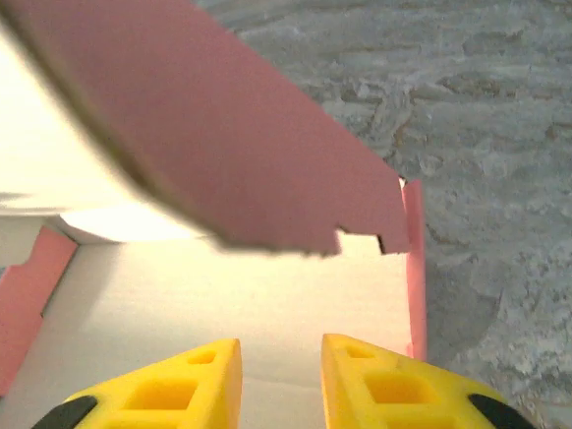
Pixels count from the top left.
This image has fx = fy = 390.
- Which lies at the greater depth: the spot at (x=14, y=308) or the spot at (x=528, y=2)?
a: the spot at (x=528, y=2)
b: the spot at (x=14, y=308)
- a
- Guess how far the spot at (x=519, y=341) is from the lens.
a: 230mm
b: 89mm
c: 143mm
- c
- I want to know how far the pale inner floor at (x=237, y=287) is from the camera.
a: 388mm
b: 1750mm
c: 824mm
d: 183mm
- d
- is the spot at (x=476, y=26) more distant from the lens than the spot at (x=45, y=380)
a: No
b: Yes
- b
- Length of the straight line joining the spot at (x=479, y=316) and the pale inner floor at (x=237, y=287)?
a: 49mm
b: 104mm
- b
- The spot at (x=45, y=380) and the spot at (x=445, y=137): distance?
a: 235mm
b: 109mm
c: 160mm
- a
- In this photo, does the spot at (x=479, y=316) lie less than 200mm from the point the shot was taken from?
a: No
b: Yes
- b
